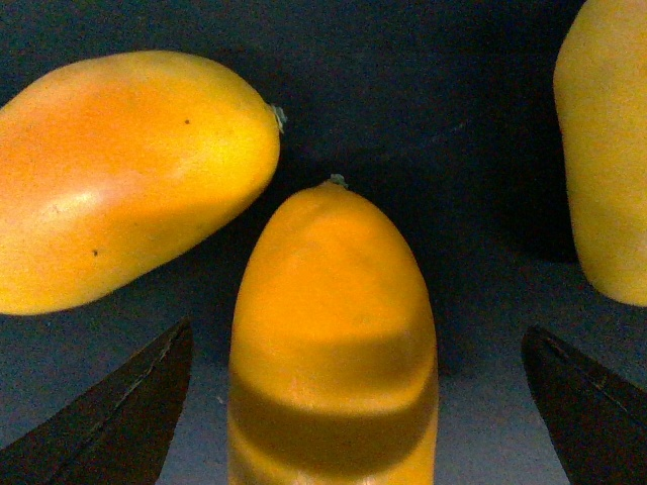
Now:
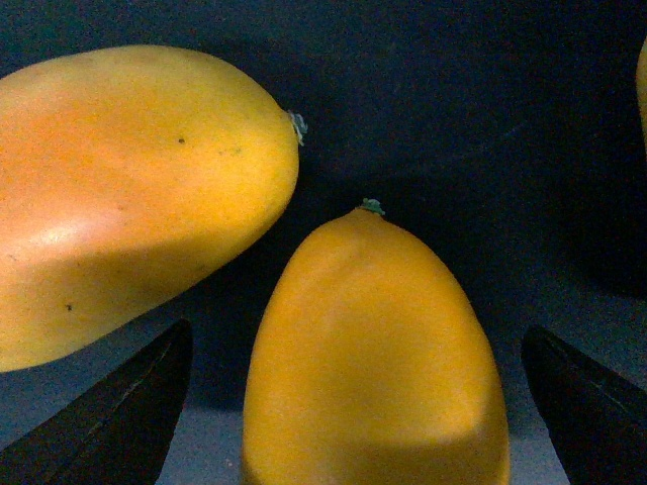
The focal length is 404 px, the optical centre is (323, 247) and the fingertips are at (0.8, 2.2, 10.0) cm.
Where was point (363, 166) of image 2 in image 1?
[336, 153]
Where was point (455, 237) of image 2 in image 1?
[412, 215]
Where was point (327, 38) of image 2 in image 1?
[308, 47]
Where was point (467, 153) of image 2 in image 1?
[422, 144]
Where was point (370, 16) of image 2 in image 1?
[344, 29]
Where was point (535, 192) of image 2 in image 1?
[476, 176]
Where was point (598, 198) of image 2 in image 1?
[528, 183]
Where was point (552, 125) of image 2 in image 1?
[489, 121]
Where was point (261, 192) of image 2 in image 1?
[248, 167]
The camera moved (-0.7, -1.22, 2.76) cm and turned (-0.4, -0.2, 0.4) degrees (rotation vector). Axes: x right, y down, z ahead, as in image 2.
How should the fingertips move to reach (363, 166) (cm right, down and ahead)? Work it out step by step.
Match in image 1: (336, 153)
Lens distortion: small
Corrected for the turn = (336, 153) rotated by (0.4, 0.2, -0.4) degrees = (337, 150)
Parallax in x = 337 - 363 = -26 px
Pixels from centre = 337 - 323 = 14 px
Depth = (focal length * move right - pixels from centre * move ahead) / parallax = (404 * (-0.7) - 14 * 2.76) / (-26) = (-282.8 - 38.64) / (-26) = -321.44 / (-26) = 12.4 cm
Right of the camera = (x - centre x) * depth / focal length = (363 - 323) * 12.4 / 404 = 1.2 cm
Down from the camera = (y - centre y) * depth / focal length = (166 - 247) * 12.4 / 404 = -2.5 cm
From the fingertips = (right, down, depth) - fingertips = (1.2, -2.5, 12.4) - (0.8, 2.2, 10.0) = (0.4, -4.7, 2.4) cm
If I closed now, would that point be between the fingertips? no
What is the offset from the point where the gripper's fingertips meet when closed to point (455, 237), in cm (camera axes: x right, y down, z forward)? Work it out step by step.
Match in image 1: (412, 215)
Lens distortion: small
Corrected for the turn = (412, 215) rotated by (0.4, 0.2, -0.4) degrees = (413, 212)
Parallax in x = 413 - 455 = -42 px
Pixels from centre = 413 - 323 = 90 px
Depth = (focal length * move right - pixels from centre * move ahead) / parallax = (404 * (-0.7) - 90 * 2.76) / (-42) = (-282.8 - 248.4) / (-42) = -531.2 / (-42) = 12.6 cm
Right of the camera = (x - centre x) * depth / focal length = (455 - 323) * 12.6 / 404 = 4.1 cm
Down from the camera = (y - centre y) * depth / focal length = (237 - 247) * 12.6 / 404 = -0.3 cm
From the fingertips = (right, down, depth) - fingertips = (4.1, -0.3, 12.6) - (0.8, 2.2, 10.0) = (3.3, -2.5, 2.6) cm
If I closed now, would that point be between the fingertips? no
